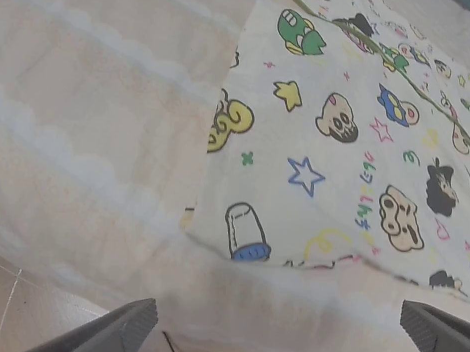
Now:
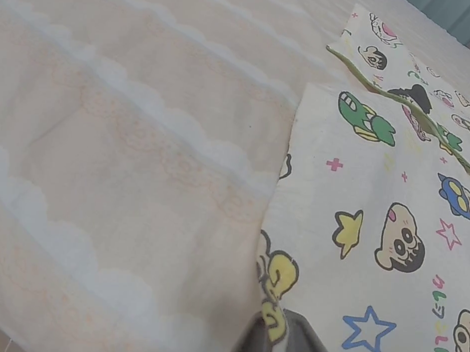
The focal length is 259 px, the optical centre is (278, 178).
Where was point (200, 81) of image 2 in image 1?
[150, 18]
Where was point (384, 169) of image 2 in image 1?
[309, 78]
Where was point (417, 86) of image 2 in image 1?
[360, 15]
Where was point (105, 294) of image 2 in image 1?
[78, 172]
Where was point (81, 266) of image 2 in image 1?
[60, 154]
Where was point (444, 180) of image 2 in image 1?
[384, 91]
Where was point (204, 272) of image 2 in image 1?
[152, 152]
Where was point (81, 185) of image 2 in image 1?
[59, 99]
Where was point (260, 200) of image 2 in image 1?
[197, 101]
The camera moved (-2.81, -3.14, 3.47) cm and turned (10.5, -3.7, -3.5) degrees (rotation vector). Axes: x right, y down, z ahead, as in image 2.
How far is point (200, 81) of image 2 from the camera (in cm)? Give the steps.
In image 1: (150, 18)
Lens distortion: too large to triangulate
Estimated depth: about 15.2 cm
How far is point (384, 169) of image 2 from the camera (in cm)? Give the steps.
In image 1: (309, 78)
Lens distortion: too large to triangulate
Estimated depth: about 15.5 cm
